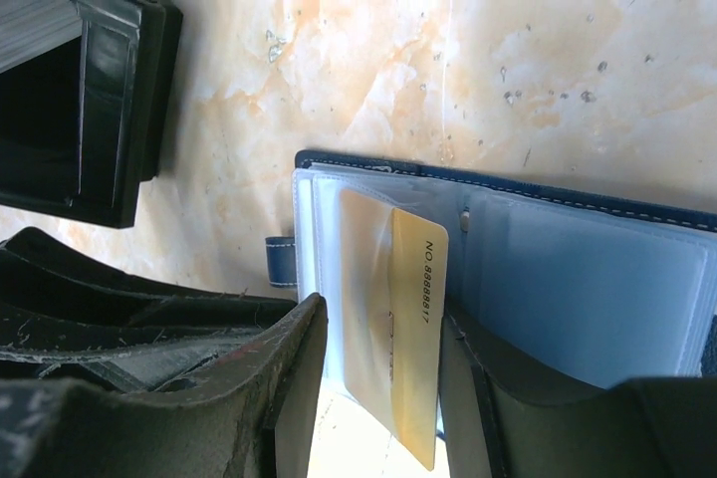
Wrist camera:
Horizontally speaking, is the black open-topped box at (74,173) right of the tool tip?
No.
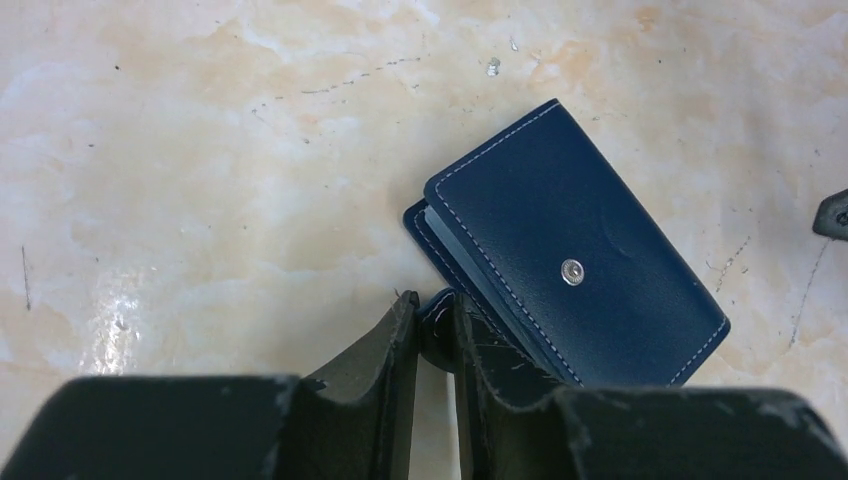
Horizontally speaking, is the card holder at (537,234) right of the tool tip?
Yes.
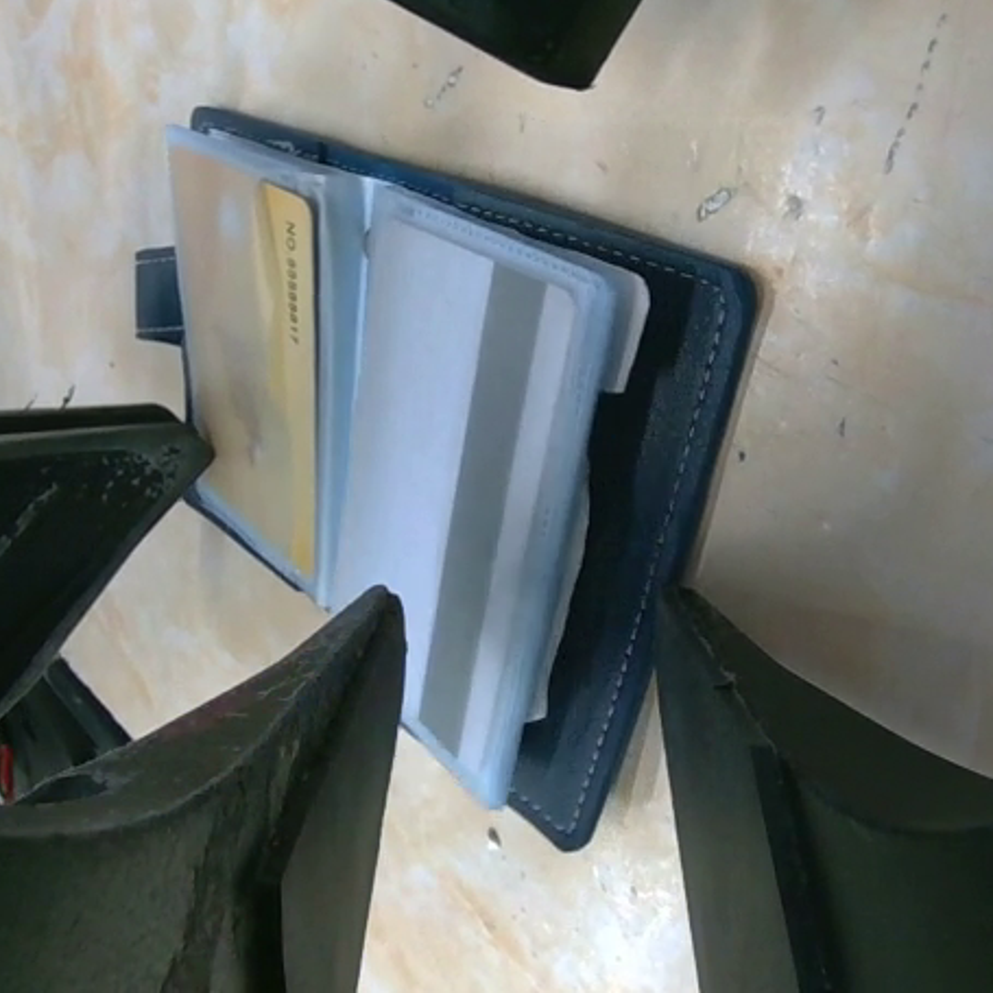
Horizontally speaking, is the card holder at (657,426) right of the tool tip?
Yes.
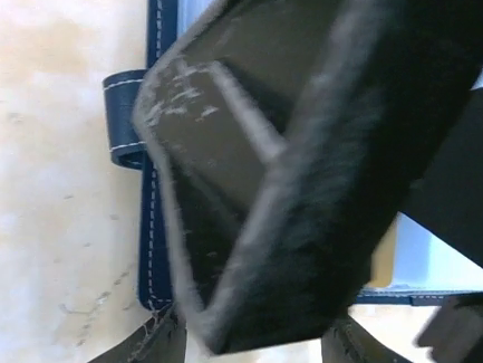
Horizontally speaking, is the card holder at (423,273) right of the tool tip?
Yes.
